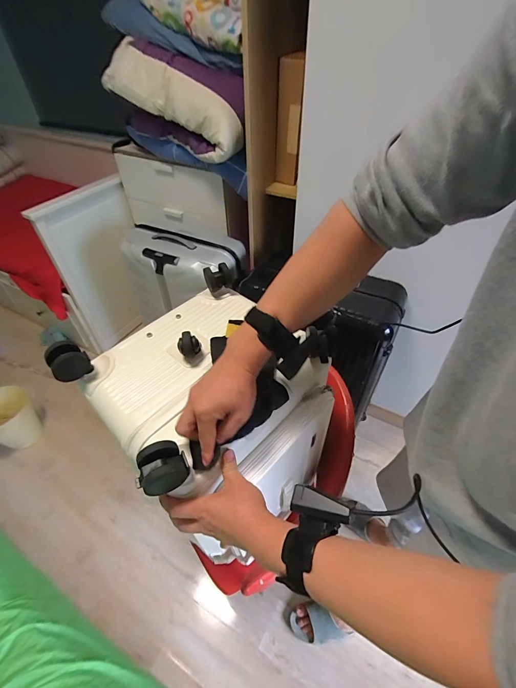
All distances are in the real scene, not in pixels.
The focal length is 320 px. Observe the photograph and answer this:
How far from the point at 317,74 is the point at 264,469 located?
0.94 m

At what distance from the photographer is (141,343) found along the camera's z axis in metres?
0.63

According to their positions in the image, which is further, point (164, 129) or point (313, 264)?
point (164, 129)

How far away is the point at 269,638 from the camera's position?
40.79 inches

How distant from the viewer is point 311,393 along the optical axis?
594 mm

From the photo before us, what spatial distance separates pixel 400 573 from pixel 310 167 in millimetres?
1008

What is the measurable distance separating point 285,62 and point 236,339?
0.97 meters

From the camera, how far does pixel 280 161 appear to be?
1168 mm

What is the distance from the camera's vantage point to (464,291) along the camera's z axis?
1.01 meters

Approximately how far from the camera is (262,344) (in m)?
0.43

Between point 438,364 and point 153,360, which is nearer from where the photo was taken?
point 153,360

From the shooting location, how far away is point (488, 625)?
226 mm

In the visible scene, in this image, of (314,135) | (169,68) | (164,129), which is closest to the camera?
(314,135)

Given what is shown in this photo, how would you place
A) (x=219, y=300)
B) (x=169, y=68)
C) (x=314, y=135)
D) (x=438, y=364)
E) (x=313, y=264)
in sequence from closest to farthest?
1. (x=313, y=264)
2. (x=219, y=300)
3. (x=314, y=135)
4. (x=169, y=68)
5. (x=438, y=364)

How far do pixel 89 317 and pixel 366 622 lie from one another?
1.94m

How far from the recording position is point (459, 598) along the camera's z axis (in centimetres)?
24.2

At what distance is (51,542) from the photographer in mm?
1247

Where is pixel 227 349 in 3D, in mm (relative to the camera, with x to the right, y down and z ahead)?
(-43, 8, 452)

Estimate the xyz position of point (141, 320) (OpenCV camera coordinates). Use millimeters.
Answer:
(-749, -150, 2077)

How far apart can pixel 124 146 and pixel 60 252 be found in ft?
1.93

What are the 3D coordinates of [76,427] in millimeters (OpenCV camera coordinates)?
(-892, 412, 1587)

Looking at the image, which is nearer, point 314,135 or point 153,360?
point 153,360

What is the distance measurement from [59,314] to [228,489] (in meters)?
1.71
